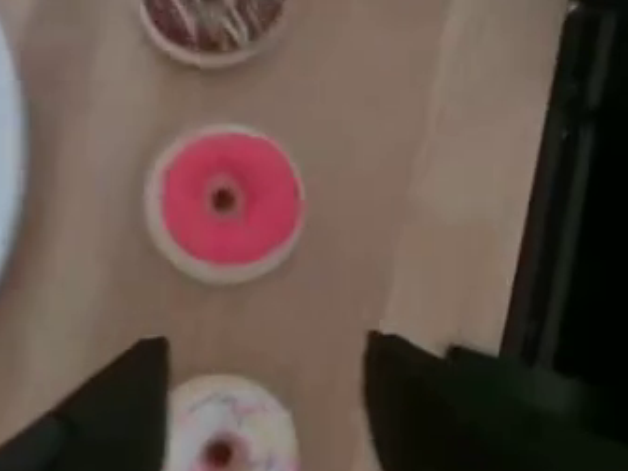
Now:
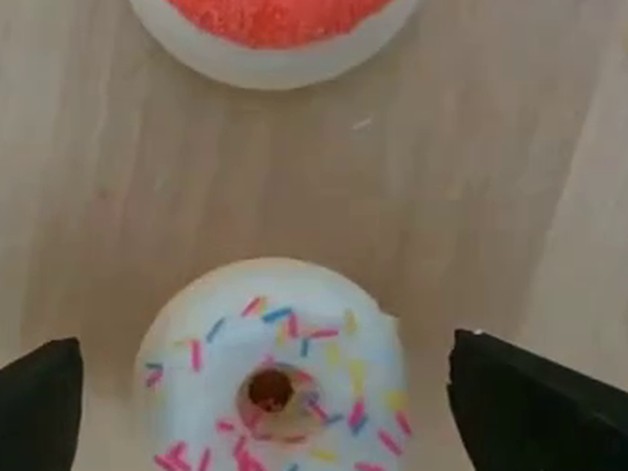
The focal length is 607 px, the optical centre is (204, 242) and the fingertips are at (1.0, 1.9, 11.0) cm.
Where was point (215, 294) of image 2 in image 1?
[193, 389]
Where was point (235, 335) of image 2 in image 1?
[203, 410]
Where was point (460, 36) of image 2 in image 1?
[320, 257]
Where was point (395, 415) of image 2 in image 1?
[289, 459]
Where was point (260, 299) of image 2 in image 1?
[216, 393]
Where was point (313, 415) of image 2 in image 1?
[244, 464]
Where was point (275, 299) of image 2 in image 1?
[224, 393]
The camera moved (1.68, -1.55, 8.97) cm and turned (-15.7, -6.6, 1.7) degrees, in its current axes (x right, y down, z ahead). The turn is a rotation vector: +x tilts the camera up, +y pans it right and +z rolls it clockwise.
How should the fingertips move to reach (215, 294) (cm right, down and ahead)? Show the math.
Match in image 1: (193, 389)
Lens distortion: small
Without the rotation = (193, 389) rotated by (15.7, 6.6, -1.7) degrees = (265, 219)
Shift in y = 219 − 294 = -75 px
Pixels from centre = 219 − 242 = -23 px
Depth = (focal length × move down − pixels from centre × move ahead) / shift = (607 × (-1.55) − (-23) × 8.97) / (-75) = (-940.85 − (-206.31)) / (-75) = -734.54 / (-75) = 9.8 cm
Right of the camera = (x − centre x) × depth / focal length = (215 − 204) × 9.8 / 607 = 0.2 cm
Down from the camera = (y − centre y) × depth / focal length = (294 − 242) × 9.8 / 607 = 0.8 cm
From the fingertips = (right, down, depth) − fingertips = (0.2, 0.8, 9.8) − (1.0, 1.9, 11.0) = (-0.8, -1.1, -1.2) cm
Between the fingers? maybe
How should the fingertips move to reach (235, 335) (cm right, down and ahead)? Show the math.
Match in image 1: (203, 410)
Lens distortion: small
Without the rotation = (203, 410) rotated by (15.7, 6.6, -1.7) degrees = (275, 239)
Shift in y = 239 − 335 = -96 px
Pixels from centre = 239 − 242 = -3 px
Depth = (focal length × move down − pixels from centre × move ahead) / shift = (607 × (-1.55) − (-3) × 8.97) / (-96) = (-940.85 − (-26.91)) / (-96) = -913.94 / (-96) = 9.5 cm
Right of the camera = (x − centre x) × depth / focal length = (235 − 204) × 9.5 / 607 = 0.5 cm
Down from the camera = (y − centre y) × depth / focal length = (335 − 242) × 9.5 / 607 = 1.5 cm
From the fingertips = (right, down, depth) − fingertips = (0.5, 1.5, 9.5) − (1.0, 1.9, 11.0) = (-0.5, -0.4, -1.5) cm
Between the fingers? yes
